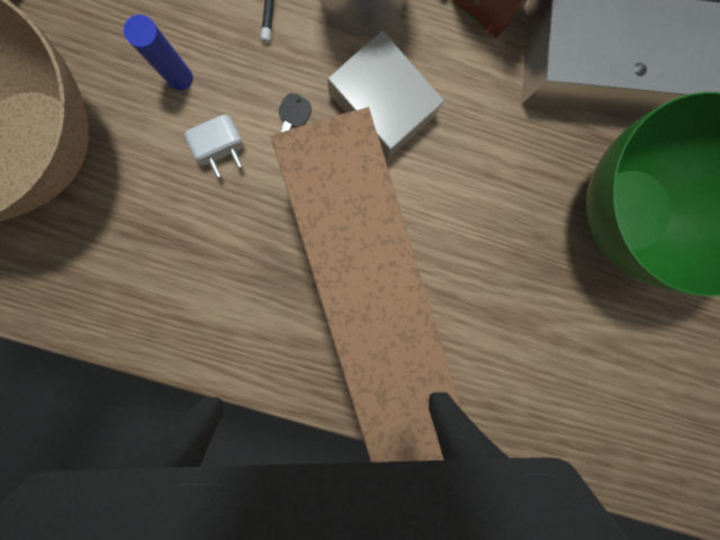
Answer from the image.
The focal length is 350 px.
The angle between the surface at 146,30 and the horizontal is 0°.
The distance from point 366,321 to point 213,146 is 18.8 cm.
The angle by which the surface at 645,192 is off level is 0°.
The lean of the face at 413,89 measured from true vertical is 90°.
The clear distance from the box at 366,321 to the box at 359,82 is 1.1 cm.
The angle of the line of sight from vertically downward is 3°.
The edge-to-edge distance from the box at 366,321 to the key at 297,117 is 2.3 cm.
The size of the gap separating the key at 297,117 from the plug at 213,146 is 2.5 cm.
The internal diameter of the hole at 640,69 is 1.1 cm.
